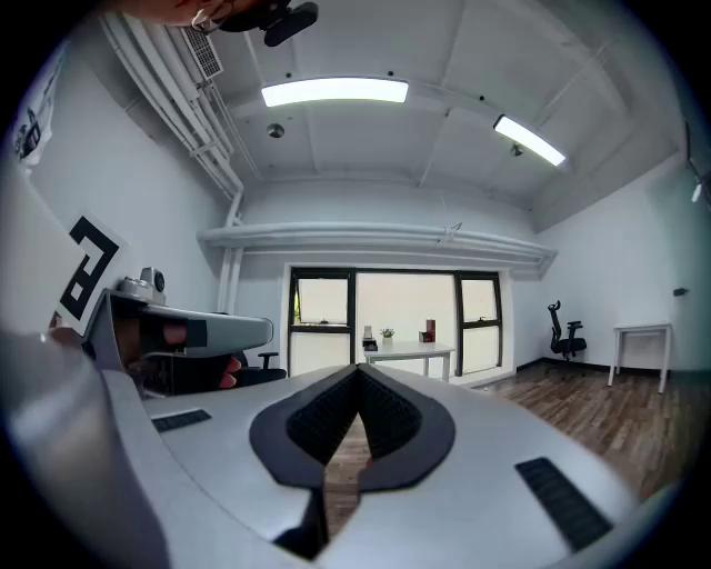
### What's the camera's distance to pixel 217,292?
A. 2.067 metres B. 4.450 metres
A

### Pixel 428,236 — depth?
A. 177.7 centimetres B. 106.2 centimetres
A

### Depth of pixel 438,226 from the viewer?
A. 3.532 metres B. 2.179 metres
B

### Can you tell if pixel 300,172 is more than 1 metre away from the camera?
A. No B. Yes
B

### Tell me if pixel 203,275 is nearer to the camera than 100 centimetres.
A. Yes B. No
B

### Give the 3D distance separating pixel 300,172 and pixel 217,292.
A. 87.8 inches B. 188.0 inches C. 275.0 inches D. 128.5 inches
A

